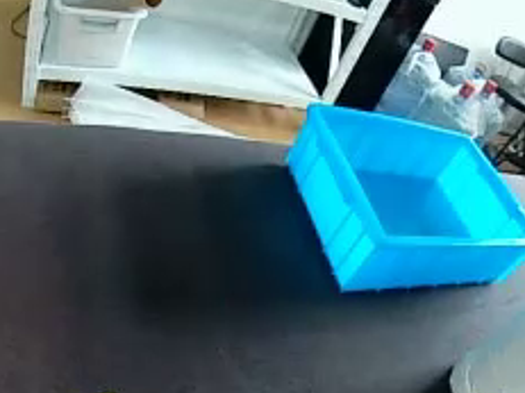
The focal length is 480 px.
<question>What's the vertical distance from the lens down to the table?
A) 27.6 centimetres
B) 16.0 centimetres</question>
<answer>A</answer>
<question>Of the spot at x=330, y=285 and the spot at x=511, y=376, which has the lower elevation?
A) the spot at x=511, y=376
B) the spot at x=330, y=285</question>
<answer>B</answer>
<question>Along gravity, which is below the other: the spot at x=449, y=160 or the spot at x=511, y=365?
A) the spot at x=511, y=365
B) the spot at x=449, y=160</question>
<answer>B</answer>
